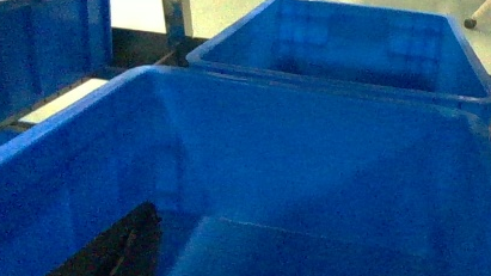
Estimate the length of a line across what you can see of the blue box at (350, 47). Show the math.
True span ≈ 33.7 cm
Opposite edges: (231, 25), (486, 73)
Span in pixels = √((486 - 231)² + (73 - 25)²) = 259 px
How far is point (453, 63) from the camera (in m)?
0.707
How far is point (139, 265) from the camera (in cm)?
8.5
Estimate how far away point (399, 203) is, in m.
0.466
